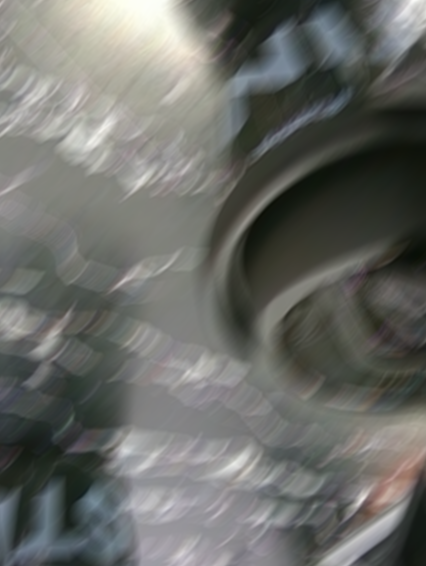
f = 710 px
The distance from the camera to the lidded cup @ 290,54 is 175 millimeters.
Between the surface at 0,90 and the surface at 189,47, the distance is 60 millimeters.
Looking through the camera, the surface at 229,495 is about 429 millimeters away.
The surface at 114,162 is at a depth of 246 millimeters.
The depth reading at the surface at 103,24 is 208 millimeters.
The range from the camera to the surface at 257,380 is 350 millimeters.
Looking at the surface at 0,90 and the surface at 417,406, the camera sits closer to the surface at 417,406.
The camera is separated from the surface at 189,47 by 216 millimeters.
